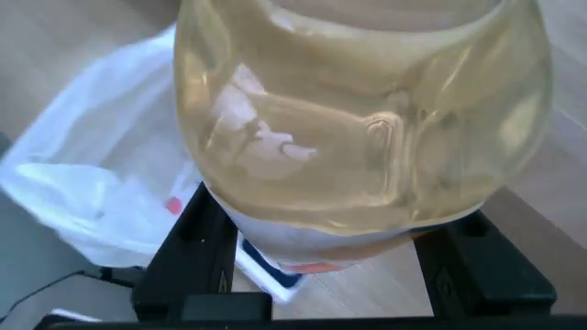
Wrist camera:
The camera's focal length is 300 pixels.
- the spot at column 154, row 194 depth value: 37.3 centimetres.
- depth reading for the spot at column 65, row 170: 31.9 centimetres.
- depth reading for the spot at column 113, row 116: 33.8 centimetres.
- real distance the spot at column 165, row 174 to the spot at column 28, row 160: 13.4 centimetres.
- the spot at column 28, row 160 z-depth: 28.4 centimetres.
- distance camera to the spot at column 70, row 74: 40.7 centimetres.
- depth to the spot at column 165, row 174: 38.2 centimetres.
